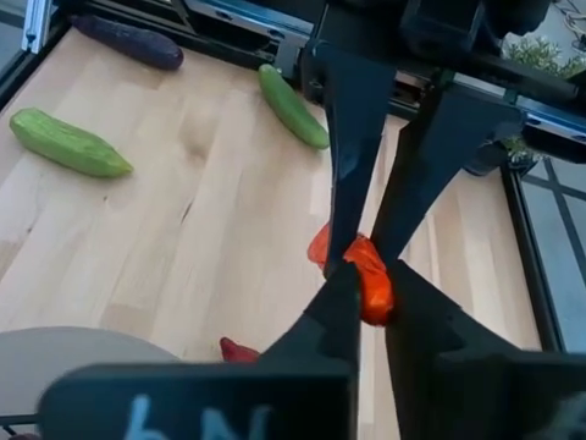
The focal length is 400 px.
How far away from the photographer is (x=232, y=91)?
603mm

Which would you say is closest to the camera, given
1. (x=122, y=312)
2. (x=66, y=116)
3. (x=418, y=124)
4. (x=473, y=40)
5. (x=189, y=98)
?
(x=473, y=40)

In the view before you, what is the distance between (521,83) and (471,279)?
0.447 m

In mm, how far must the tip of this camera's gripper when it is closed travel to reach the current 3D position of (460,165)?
62

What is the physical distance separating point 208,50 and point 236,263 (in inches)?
14.38

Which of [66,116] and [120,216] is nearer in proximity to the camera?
[120,216]

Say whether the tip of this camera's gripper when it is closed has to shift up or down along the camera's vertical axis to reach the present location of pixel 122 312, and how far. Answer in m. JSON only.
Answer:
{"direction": "down", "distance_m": 0.071}

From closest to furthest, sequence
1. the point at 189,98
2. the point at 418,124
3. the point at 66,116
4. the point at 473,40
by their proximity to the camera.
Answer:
1. the point at 473,40
2. the point at 418,124
3. the point at 66,116
4. the point at 189,98

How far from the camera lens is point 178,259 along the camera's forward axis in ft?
1.439

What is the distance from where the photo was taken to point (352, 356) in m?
0.061

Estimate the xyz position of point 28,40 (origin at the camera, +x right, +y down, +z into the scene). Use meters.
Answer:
(-0.339, -0.230, 0.532)

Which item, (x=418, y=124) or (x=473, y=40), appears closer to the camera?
(x=473, y=40)

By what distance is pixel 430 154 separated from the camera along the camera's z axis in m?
0.136

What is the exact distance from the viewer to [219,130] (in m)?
0.553

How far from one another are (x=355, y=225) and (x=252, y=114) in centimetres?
47.3

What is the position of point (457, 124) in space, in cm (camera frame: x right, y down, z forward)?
(5.7, -3.3, 13.3)

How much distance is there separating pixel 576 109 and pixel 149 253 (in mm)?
400

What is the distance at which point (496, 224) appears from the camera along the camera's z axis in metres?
0.596

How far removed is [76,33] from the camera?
0.582 meters

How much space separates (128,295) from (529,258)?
537 millimetres

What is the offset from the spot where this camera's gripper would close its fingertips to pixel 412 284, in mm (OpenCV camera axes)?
(7, -3, -21)

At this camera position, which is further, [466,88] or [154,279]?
[154,279]

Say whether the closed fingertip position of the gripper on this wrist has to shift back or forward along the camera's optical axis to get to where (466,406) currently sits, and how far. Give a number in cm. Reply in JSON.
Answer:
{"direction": "back", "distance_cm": 6.2}

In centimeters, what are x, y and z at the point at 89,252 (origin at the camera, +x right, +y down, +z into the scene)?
(-20.6, 3.3, 41.9)

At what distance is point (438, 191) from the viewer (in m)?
0.139

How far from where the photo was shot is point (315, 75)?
0.471ft

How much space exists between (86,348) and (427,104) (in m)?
0.363
